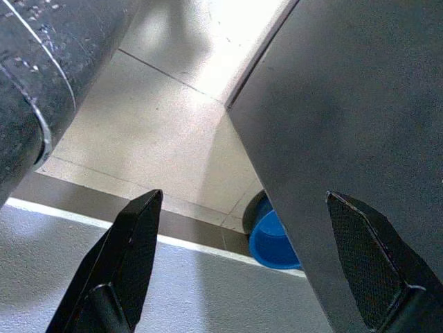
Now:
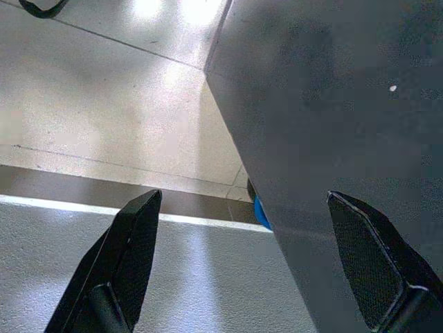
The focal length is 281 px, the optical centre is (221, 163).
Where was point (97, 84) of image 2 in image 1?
[121, 102]
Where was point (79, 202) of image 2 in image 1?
[80, 212]
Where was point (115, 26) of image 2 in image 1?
[151, 53]
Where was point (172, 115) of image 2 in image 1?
[187, 141]
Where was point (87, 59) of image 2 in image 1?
[118, 77]
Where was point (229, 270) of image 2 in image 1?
[220, 301]
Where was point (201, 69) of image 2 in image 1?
[223, 104]
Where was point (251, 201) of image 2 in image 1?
[244, 232]
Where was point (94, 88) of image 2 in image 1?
[118, 105]
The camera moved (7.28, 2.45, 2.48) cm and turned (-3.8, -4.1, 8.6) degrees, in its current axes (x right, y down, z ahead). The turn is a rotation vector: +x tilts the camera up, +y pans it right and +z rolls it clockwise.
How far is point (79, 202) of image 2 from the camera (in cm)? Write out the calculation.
Match in image 1: (80, 212)
Lens distortion: small
Corrected for the turn = (80, 212) rotated by (3.8, 4.1, -8.6) degrees = (113, 210)
Disparity in x = 113 − 79 = 34 px
Pixels from centre = 113 − 221 = -108 px
Depth = (focal length × move right − pixels from centre × move ahead) / disparity = (281 × 7.28 − (-108) × 2.48) / 34 = (2045.68 − (-267.84)) / 34 = 2313.52 / 34 = 68.0 cm
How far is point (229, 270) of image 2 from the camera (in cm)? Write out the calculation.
Match in image 1: (220, 301)
Lens distortion: small
Corrected for the turn = (220, 301) rotated by (3.8, 4.1, -8.6) degrees = (259, 276)
Disparity in x = 259 − 229 = 30 px
Pixels from centre = 259 − 221 = 38 px
Depth = (focal length × move right − pixels from centre × move ahead) / disparity = (281 × 7.28 − 38 × 2.48) / 30 = (2045.68 − 94.24) / 30 = 1951.44 / 30 = 65.0 cm
